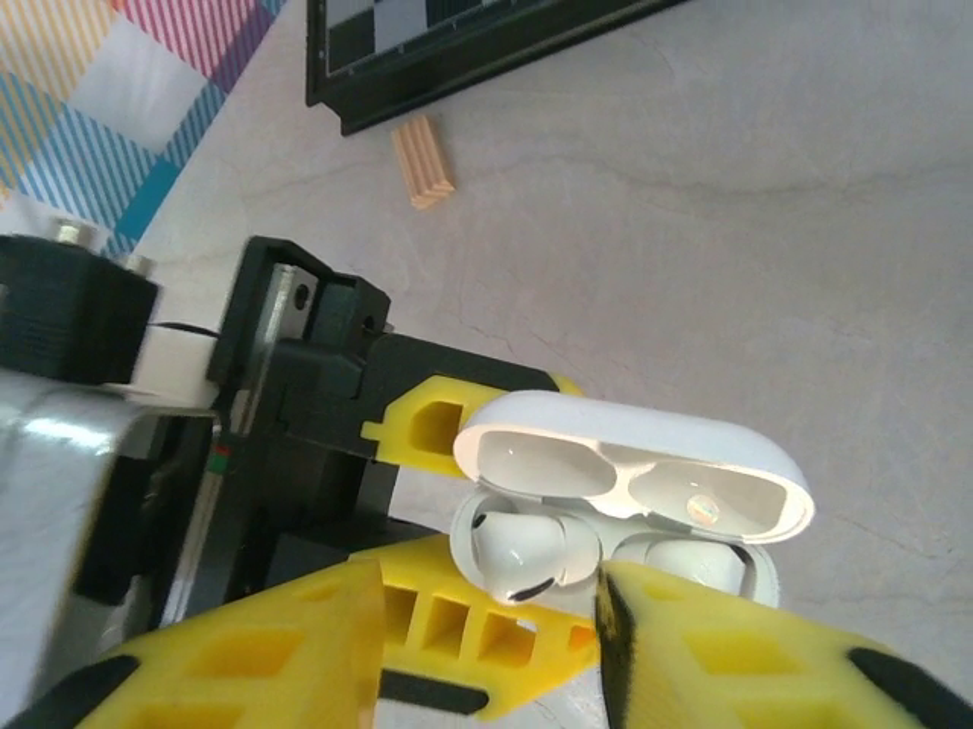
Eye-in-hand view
Looking at the small wooden block at pixel 423,161, how wide is it?

Roughly 31 mm

Which is the more faraway one, the seated white earbud at pixel 525,552 or the small wooden block at pixel 423,161?

The small wooden block

Estimate how far the seated white earbud at pixel 525,552 lies from the small wooden block at pixel 423,161 in the physical scene.

Roughly 338 mm

